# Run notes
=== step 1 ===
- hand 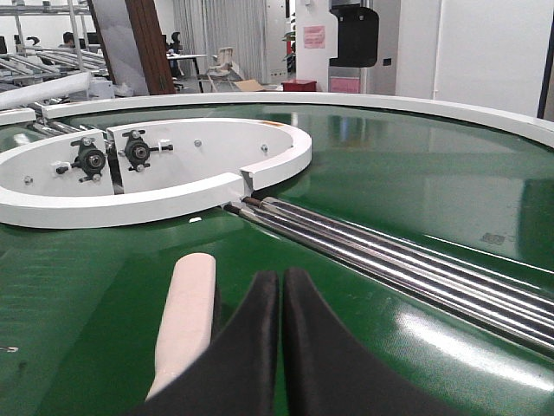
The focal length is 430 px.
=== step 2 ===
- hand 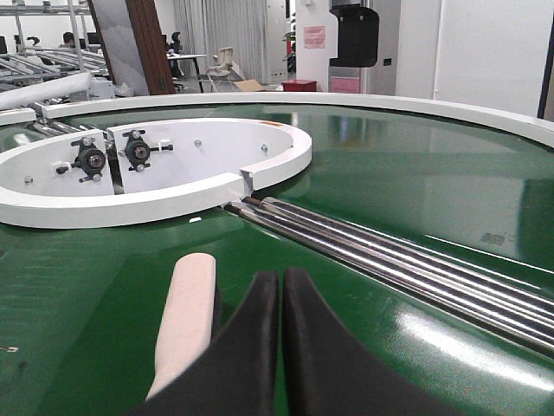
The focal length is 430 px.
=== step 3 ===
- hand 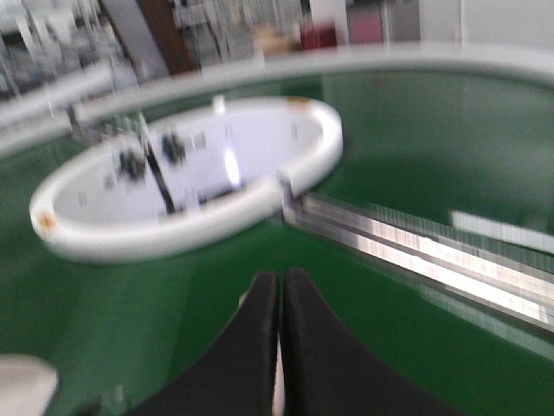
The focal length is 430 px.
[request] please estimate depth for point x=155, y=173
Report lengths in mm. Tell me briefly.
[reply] It's 1117 millimetres away.
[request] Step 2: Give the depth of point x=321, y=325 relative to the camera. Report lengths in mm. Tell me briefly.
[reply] Roughly 85 millimetres from the viewpoint.
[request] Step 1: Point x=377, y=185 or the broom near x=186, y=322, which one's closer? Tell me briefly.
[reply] the broom near x=186, y=322
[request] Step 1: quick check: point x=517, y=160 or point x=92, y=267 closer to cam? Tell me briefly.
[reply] Point x=92, y=267 is in front.
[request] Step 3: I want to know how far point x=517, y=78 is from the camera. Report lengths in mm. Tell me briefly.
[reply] It's about 1015 millimetres away.
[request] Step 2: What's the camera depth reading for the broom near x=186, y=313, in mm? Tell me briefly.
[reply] Around 313 millimetres.
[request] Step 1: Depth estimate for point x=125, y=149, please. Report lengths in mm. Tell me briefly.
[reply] It's 1062 millimetres away.
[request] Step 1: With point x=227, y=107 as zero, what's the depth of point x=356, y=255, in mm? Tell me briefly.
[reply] -1094 millimetres, approximately.
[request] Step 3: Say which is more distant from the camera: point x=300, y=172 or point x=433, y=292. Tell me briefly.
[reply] That would be point x=300, y=172.
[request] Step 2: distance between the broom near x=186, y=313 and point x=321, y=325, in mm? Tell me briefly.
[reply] About 249 millimetres apart.
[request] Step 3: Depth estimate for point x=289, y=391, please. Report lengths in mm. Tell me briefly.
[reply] Somewhere near 102 millimetres.
